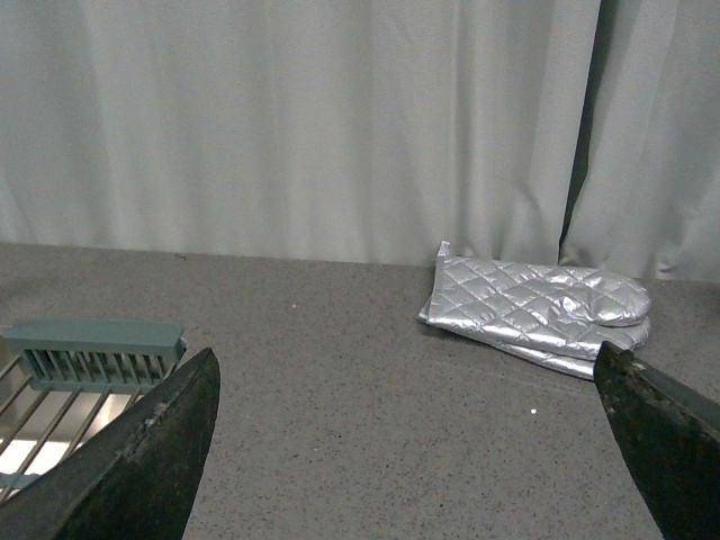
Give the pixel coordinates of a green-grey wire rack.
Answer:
[79, 371]

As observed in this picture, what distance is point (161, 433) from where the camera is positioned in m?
0.074

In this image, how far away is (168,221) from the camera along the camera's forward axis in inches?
25.29

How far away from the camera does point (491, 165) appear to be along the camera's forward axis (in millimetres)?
574

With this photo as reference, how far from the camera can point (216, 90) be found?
1.782ft

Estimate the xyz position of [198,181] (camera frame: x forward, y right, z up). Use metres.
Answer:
(0.608, -0.219, 0.129)

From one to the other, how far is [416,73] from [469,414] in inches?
14.93

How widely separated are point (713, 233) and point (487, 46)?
40.7 cm

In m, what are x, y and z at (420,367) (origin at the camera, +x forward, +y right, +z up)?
(0.483, 0.065, -0.097)

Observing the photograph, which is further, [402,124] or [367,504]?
[402,124]

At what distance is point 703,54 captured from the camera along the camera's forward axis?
0.502 m

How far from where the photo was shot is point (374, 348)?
50.6 cm

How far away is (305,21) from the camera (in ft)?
1.640

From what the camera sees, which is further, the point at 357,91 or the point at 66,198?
the point at 66,198

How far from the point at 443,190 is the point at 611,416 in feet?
1.711

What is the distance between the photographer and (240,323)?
535mm

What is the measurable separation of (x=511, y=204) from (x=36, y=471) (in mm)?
594

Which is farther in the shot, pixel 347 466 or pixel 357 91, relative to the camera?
pixel 357 91
